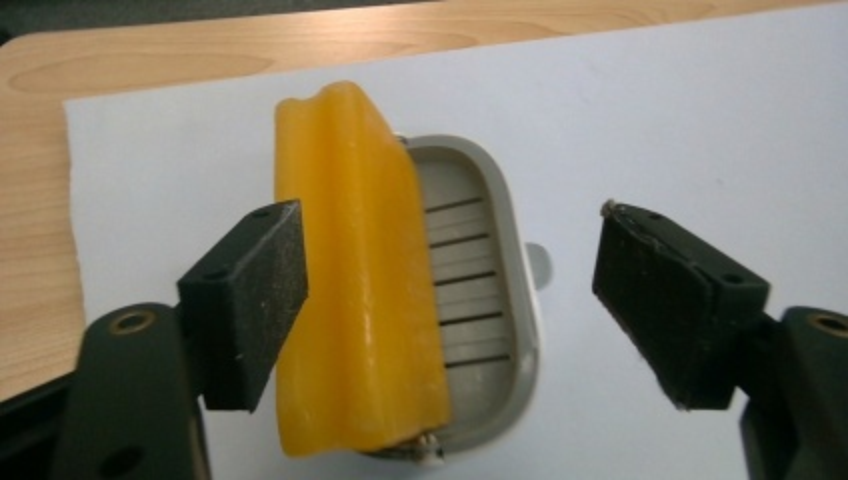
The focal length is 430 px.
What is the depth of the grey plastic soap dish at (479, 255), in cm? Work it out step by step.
Physical size ≈ 12.4 cm
Edges: (450, 455), (481, 149)
Apparent size = √((481 − 450)² + (455 − 149)²) = 308 px
Depth = focal length × physical size ÷ apparent size = 430 × 12.4 ÷ 308 = 17.3 cm
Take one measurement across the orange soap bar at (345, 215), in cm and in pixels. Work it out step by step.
Physical size ≈ 11.7 cm
Edges: (334, 85), (367, 450)
Apparent size = √((367 − 334)² + (450 − 85)²) = 366 px
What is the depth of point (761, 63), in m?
0.334
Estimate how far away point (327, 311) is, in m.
0.118
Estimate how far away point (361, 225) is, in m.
0.133
